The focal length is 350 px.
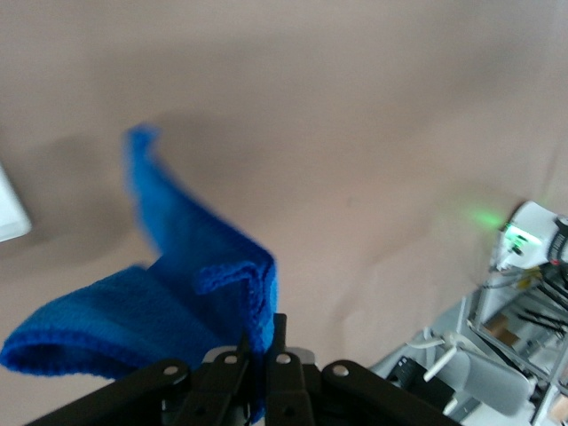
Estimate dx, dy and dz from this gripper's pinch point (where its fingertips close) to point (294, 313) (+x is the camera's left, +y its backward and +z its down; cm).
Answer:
(-2.4, -49.0, 12.2)

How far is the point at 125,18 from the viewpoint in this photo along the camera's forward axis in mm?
343

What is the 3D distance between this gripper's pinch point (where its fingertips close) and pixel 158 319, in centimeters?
7.5

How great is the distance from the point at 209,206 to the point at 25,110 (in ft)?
0.734

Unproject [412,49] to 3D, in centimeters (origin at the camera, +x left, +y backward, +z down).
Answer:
(-20.5, -55.7, -27.4)

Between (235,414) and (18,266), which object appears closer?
(235,414)

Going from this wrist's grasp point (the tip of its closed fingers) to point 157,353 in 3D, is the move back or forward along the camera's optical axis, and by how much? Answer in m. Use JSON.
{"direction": "forward", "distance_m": 0.027}

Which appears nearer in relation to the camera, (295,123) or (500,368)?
(295,123)

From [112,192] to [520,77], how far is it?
84.8cm

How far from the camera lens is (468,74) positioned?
656 mm

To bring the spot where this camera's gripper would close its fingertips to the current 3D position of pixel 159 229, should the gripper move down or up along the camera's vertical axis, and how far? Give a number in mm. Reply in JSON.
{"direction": "up", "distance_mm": 53}

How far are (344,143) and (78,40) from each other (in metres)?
0.377

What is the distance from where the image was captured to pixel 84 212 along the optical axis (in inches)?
15.45

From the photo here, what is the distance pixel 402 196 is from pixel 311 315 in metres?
0.300

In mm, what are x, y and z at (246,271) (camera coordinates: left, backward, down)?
(20, -170, 27)

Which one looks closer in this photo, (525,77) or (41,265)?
(41,265)

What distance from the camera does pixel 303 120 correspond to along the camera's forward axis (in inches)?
19.67

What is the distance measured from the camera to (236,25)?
401mm

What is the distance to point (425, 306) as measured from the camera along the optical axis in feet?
3.059

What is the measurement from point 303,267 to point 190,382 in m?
0.515

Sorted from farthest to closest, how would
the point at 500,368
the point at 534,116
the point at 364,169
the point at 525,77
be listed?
the point at 500,368 > the point at 534,116 > the point at 525,77 > the point at 364,169

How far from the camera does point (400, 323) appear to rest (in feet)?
2.925

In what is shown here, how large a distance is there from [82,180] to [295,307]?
420 mm

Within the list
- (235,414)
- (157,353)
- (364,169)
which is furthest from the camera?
(364,169)

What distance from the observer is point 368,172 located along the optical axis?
614 millimetres

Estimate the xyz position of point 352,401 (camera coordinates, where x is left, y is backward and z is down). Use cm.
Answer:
(-1.9, -10.0, 5.4)

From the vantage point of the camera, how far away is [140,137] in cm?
37.8
